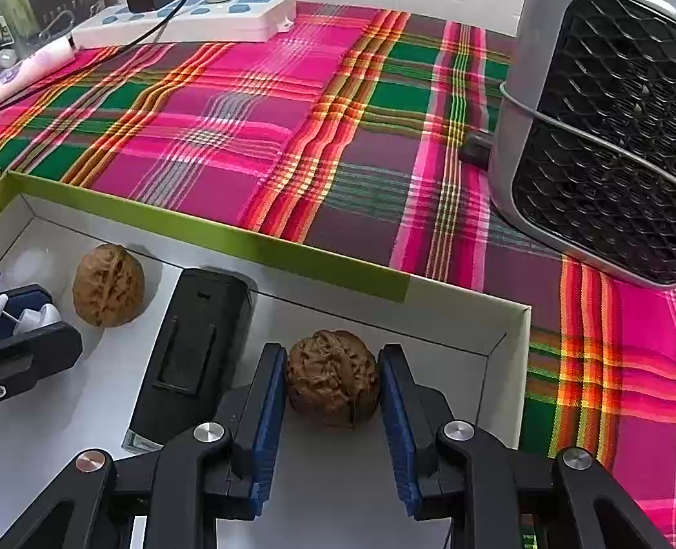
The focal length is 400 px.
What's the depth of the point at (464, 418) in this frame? About 4.7 inches.
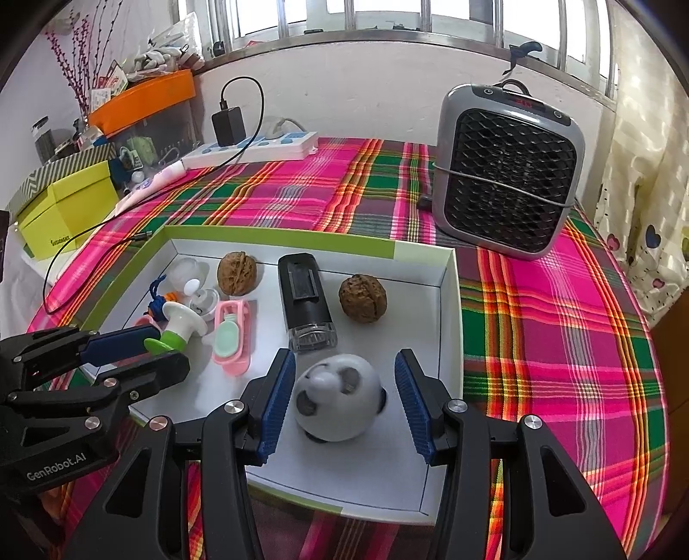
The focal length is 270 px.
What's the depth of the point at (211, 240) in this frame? About 7.7 inches.
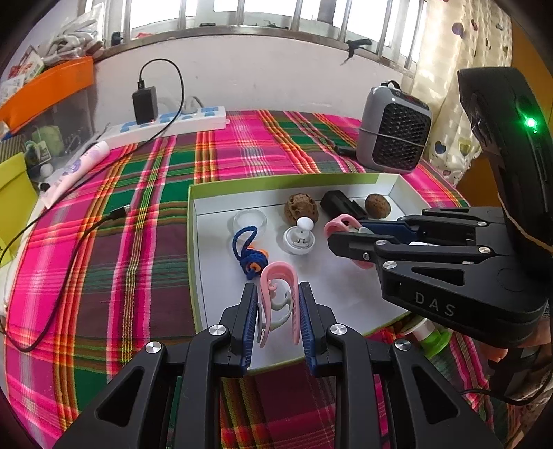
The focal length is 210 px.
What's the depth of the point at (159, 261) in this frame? About 6.1 inches.
